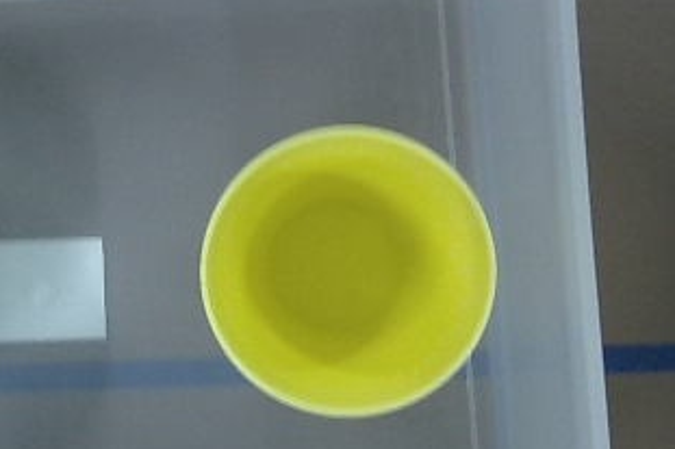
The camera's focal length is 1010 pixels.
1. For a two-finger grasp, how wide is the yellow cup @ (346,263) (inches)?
3.0 in
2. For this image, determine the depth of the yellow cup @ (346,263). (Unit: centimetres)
34.0 cm
